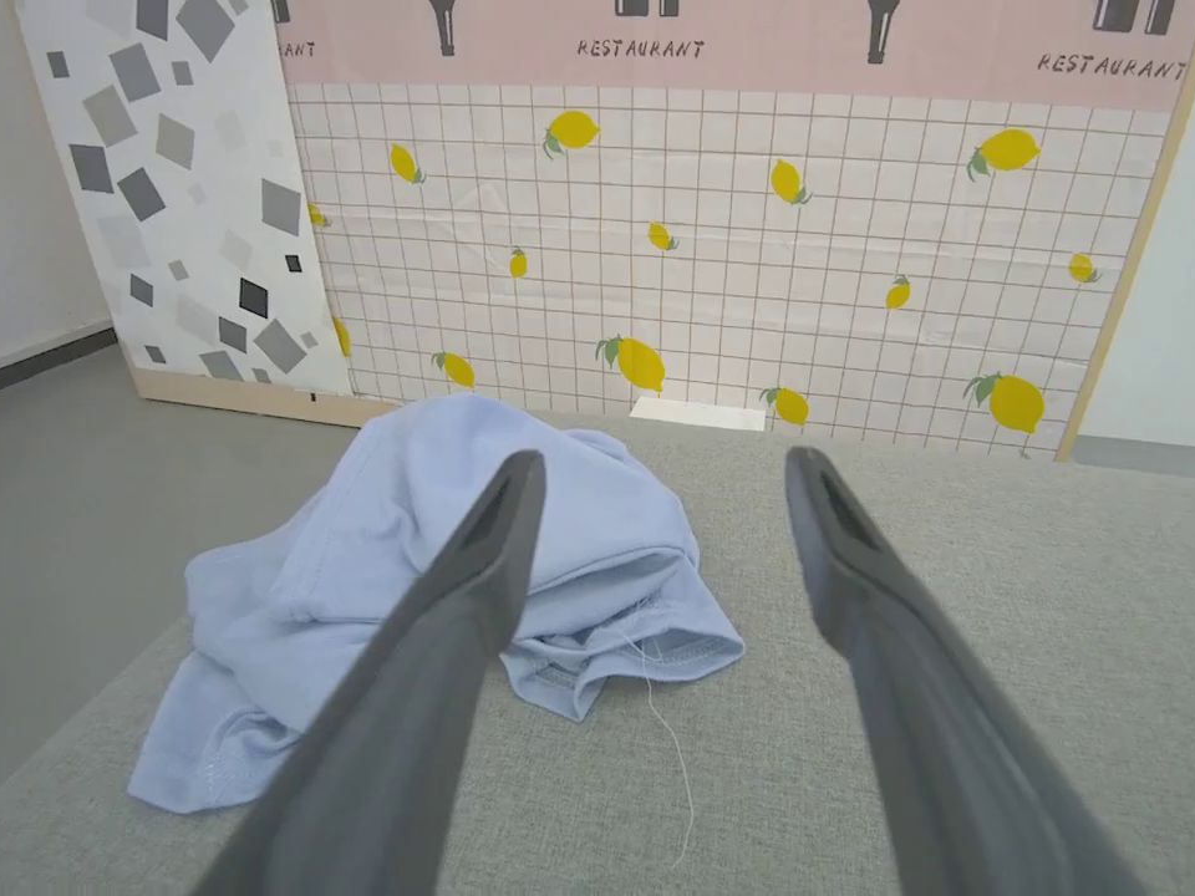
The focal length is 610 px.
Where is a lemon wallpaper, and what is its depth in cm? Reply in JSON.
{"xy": [828, 259], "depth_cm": 89.4}
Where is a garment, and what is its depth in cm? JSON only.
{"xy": [298, 592], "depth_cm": 26.8}
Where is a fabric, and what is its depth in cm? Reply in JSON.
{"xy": [1194, 617], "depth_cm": 30.1}
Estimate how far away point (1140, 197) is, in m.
0.77
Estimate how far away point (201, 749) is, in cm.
25.2
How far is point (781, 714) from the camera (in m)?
0.26
